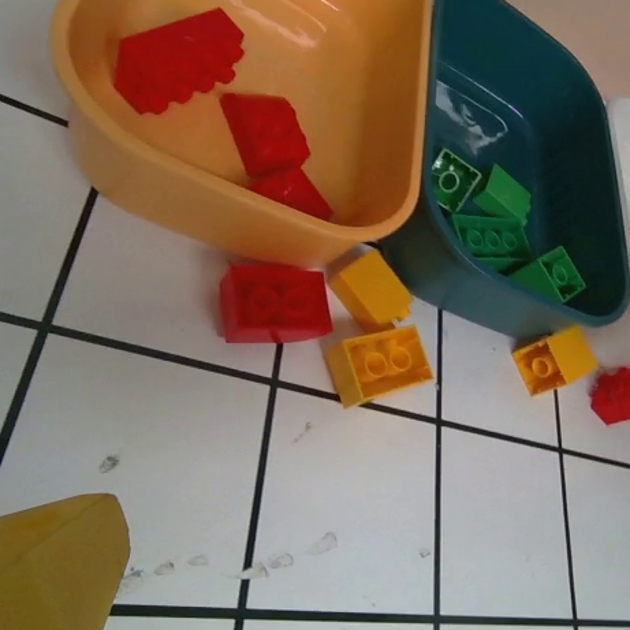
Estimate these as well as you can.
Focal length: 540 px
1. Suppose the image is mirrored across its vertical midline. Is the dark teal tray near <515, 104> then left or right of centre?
Left.
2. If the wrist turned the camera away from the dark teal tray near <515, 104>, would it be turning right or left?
Left.
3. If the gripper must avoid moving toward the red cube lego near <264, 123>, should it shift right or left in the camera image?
Right.
